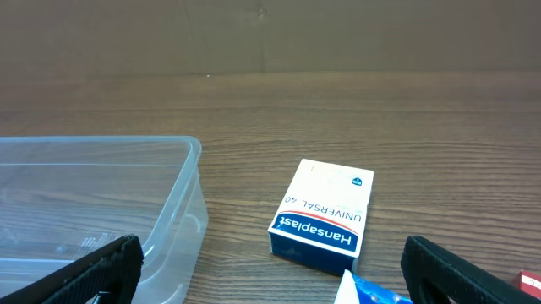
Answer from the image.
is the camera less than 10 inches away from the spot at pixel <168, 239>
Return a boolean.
true
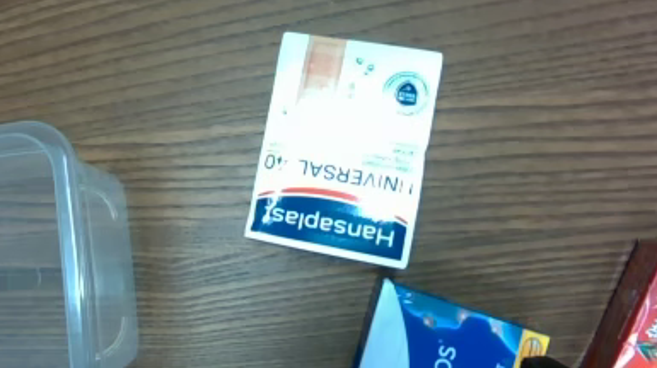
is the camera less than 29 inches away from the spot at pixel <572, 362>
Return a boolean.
true
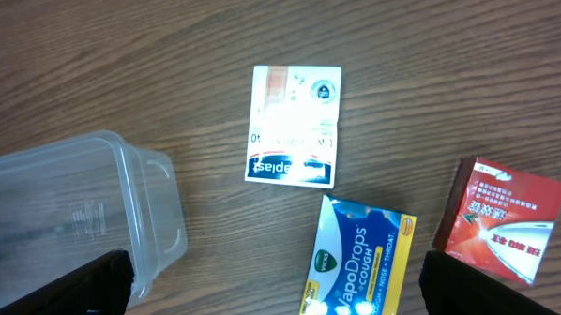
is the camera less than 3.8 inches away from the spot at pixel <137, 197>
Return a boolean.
false
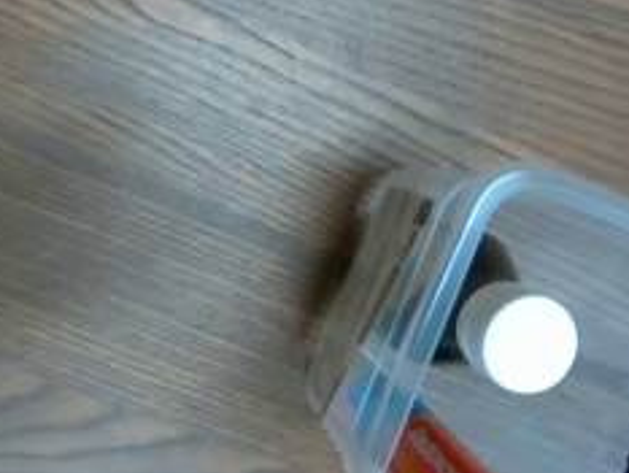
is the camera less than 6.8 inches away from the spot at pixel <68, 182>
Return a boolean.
false
